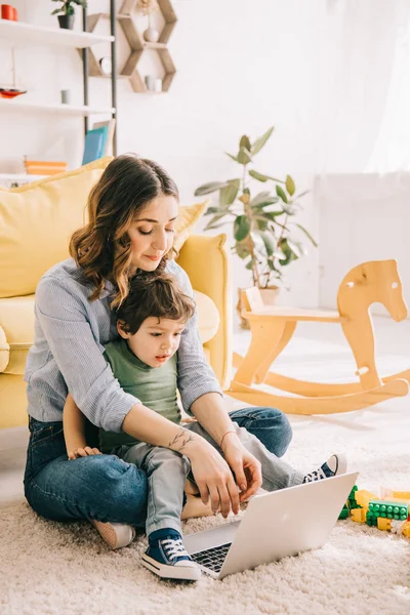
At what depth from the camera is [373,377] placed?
2.48 m

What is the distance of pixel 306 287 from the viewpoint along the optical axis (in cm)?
500

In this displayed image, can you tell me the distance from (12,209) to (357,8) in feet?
10.4

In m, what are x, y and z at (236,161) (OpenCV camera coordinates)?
(0.18, -0.83, 4.32)

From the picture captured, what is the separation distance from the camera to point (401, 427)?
2.26m

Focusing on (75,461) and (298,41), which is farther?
(298,41)

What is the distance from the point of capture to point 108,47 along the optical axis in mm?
4004

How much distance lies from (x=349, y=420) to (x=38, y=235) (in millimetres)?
1106

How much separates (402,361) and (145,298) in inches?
79.1

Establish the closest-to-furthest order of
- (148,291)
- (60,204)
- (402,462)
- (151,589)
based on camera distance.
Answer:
(151,589)
(148,291)
(402,462)
(60,204)

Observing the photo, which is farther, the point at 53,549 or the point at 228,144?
the point at 228,144

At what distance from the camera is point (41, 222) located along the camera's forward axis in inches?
89.4

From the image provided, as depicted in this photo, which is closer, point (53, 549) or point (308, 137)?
point (53, 549)

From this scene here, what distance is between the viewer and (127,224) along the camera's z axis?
141 centimetres

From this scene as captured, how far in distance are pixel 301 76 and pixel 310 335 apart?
1791mm

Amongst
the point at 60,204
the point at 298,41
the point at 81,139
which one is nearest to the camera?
the point at 60,204

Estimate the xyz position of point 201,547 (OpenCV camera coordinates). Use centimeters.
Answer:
(-1, 44, 138)

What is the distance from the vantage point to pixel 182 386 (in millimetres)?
1555

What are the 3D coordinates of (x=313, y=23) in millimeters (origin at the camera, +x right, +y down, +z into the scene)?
(678, -1785, 4758)

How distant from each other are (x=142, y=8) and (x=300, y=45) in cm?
114

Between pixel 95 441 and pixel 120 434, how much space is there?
71 millimetres

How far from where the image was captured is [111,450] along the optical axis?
1.50 metres

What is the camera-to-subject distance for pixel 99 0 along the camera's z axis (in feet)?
13.0
